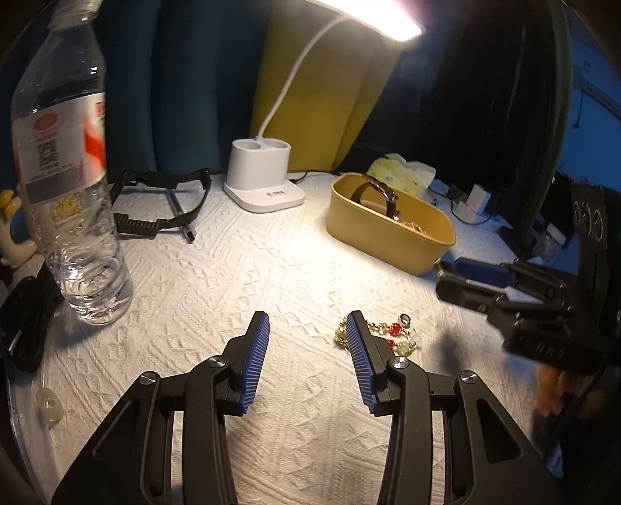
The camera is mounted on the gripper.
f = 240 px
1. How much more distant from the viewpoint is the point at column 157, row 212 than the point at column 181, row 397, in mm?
184 mm
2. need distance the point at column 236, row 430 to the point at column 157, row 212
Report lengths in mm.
250 mm
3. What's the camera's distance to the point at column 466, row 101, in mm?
717 mm
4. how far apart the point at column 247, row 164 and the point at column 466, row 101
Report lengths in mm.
1047 mm
